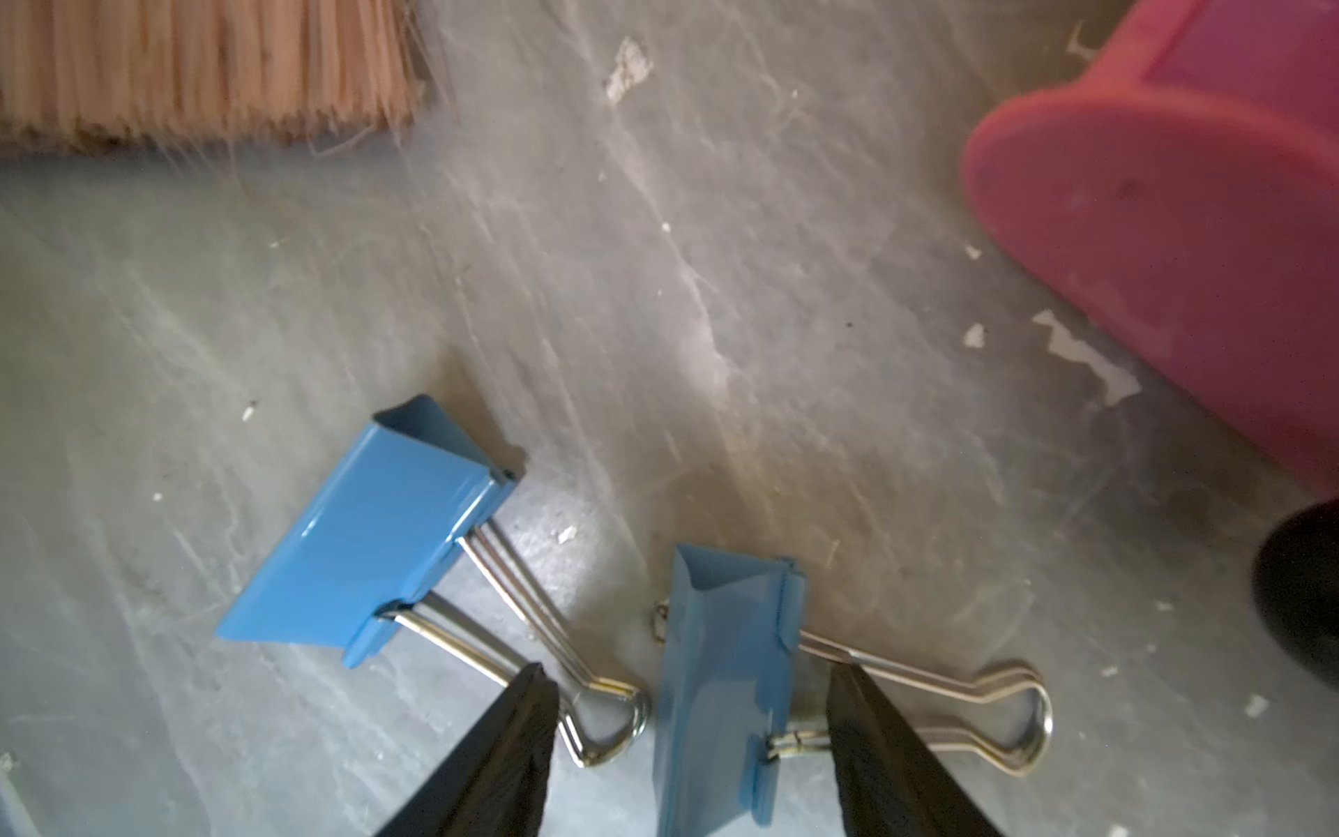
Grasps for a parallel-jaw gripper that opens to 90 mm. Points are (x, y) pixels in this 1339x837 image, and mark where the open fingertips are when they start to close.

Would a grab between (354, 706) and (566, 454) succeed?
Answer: No

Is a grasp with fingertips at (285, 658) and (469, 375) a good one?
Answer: Yes

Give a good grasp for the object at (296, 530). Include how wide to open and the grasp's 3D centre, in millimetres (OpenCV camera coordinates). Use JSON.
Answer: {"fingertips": [[271, 664], [522, 384]], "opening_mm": 84, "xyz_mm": [-62, 22, 99]}

